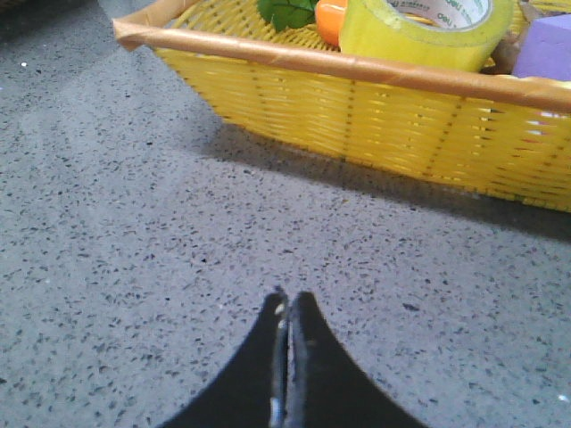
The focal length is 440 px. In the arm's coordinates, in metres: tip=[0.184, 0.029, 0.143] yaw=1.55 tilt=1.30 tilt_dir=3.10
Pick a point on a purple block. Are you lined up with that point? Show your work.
Purple block: at (544, 57)
Spot straight below the gripper: (283, 396)
Error right in the image ≈ 0.171 m
Error up in the image ≈ 0.211 m
Image right, in the arm's axes = (cos(yaw), sin(yaw)) = (cos(1.55), sin(1.55)) = (0.021, 1.000)
Image up, in the arm's axes = (-sin(yaw), cos(yaw)) = (-1.000, 0.021)
Move = error right × image right + error up × image up = 0.171 × (0.021, 1.000) + 0.211 × (-1.000, 0.021) = (-0.207, 0.175) m
Goal = tip + move = (0.184, 0.029) + (-0.207, 0.175) = (-0.023, 0.204) m
Distance to move = √((-0.207)² + 0.175²) = 0.271 m
Lined up (within 0.02 m)? 0.271 ≥ 0.02, so no
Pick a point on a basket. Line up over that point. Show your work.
Basket: at (491, 135)
Spot straight below the gripper: (283, 396)
Error right in the image ≈ 0.086 m
Error up in the image ≈ 0.091 m
Image right, in the arm's axes = (cos(yaw), sin(yaw)) = (cos(1.55), sin(1.55)) = (0.021, 1.000)
Image up, in the arm's axes = (-sin(yaw), cos(yaw)) = (-1.000, 0.021)
Move = error right × image right + error up × image up = 0.086 × (0.021, 1.000) + 0.091 × (-1.000, 0.021) = (-0.089, 0.088) m
Goal = tip + move = (0.184, 0.029) + (-0.089, 0.088) = (0.095, 0.117) m
Distance to move = √((-0.089)² + 0.088²) = 0.125 m
Lined up before moving (within 0.02 m)? 0.125 ≥ 0.02, so no
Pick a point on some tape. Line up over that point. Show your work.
Tape: at (368, 20)
Spot straight below the gripper: (283, 396)
Error right in the image ≈ 0.051 m
Error up in the image ≈ 0.217 m
Image right, in the arm's axes = (cos(yaw), sin(yaw)) = (cos(1.55), sin(1.55)) = (0.021, 1.000)
Image up, in the arm's axes = (-sin(yaw), cos(yaw)) = (-1.000, 0.021)
Move = error right × image right + error up × image up = 0.051 × (0.021, 1.000) + 0.217 × (-1.000, 0.021) = (-0.216, 0.056) m
Goal = tip + move = (0.184, 0.029) + (-0.216, 0.056) = (-0.032, 0.085) m
Distance to move = √((-0.216)² + 0.056²) = 0.223 m
Lined up before moving (within 0.02 m)? 0.223 ≥ 0.02, so no
